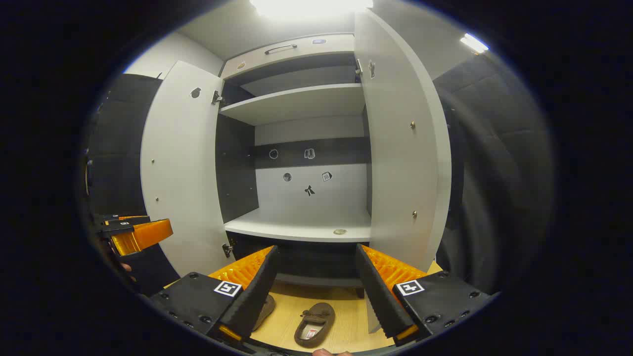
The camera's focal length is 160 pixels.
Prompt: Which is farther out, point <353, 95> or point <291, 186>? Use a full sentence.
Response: In this photo, of point <353, 95> and point <291, 186>, the more distant one is point <291, 186>.

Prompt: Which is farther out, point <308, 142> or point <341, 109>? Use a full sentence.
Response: In this photo, of point <308, 142> and point <341, 109>, the more distant one is point <308, 142>.

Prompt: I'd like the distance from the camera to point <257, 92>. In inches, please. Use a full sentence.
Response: The estimated depth of point <257, 92> from the camera is 23.6 inches.

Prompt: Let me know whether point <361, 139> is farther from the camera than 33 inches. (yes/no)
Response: No

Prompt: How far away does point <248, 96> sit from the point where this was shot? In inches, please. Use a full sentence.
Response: Relative to the camera, point <248, 96> sits at a depth of 23.8 inches.

